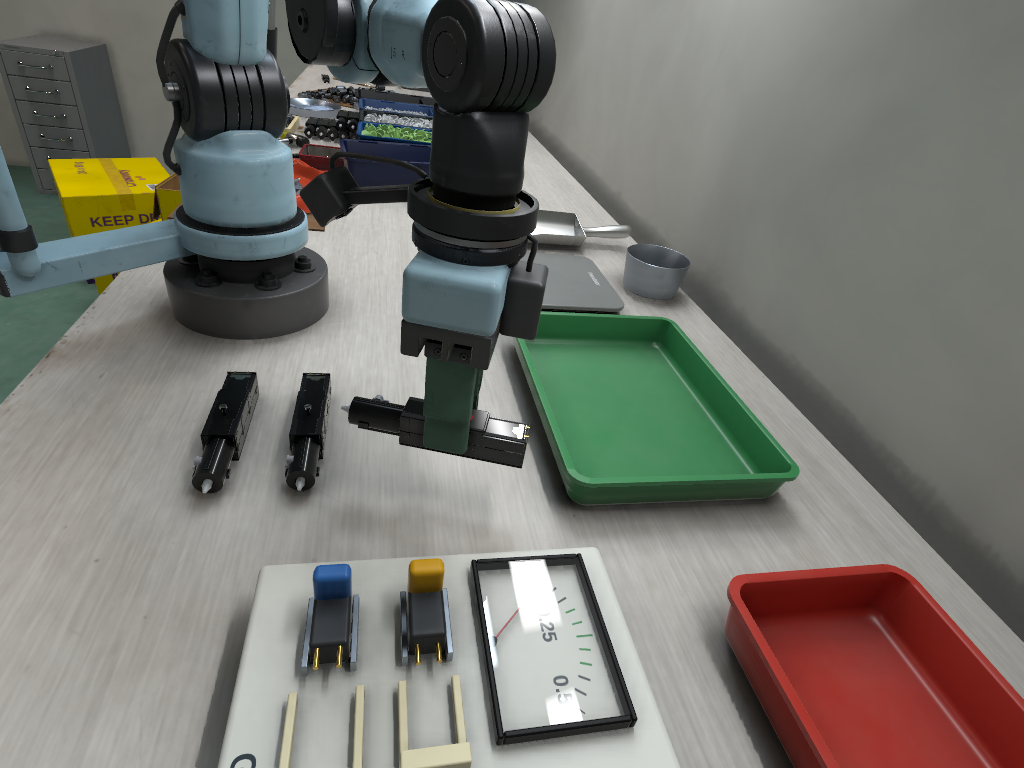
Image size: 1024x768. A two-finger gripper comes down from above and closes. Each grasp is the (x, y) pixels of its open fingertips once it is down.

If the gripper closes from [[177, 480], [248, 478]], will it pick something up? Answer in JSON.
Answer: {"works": false, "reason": "off_balance"}

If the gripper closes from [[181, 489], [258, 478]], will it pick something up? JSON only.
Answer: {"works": false, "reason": "off_balance"}

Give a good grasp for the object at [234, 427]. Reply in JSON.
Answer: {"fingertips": [[195, 435], [259, 435]]}

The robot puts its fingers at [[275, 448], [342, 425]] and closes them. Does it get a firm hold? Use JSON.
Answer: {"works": true}

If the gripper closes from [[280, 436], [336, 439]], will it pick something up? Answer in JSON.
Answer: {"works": true}

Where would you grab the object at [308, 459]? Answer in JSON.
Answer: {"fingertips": [[279, 434], [339, 434]]}

